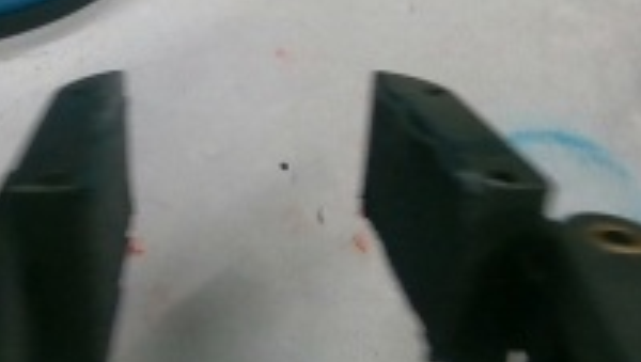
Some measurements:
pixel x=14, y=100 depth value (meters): 0.14
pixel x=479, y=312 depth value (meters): 0.09
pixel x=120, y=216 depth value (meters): 0.09
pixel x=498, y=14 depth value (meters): 0.20
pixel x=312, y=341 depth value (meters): 0.13
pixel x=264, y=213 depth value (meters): 0.14
